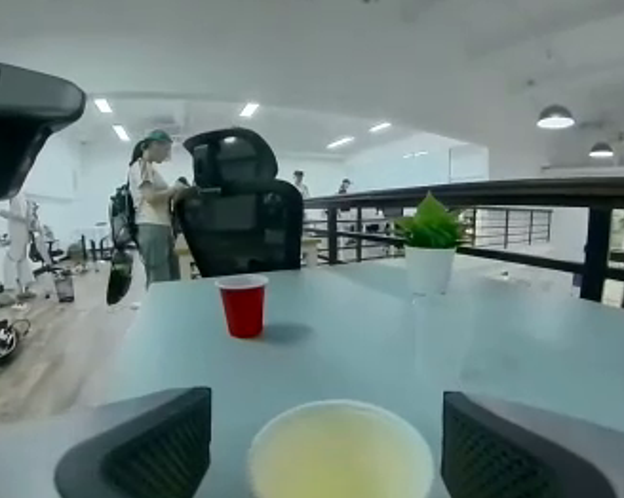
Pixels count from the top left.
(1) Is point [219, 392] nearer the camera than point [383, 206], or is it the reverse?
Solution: point [219, 392]
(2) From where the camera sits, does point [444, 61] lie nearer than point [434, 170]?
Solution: Yep
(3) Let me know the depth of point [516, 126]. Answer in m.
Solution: 4.41
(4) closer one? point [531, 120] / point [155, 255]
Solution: point [155, 255]
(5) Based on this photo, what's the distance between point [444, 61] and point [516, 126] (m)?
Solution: 2.08
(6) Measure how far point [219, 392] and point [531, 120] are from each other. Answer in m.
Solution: 6.49
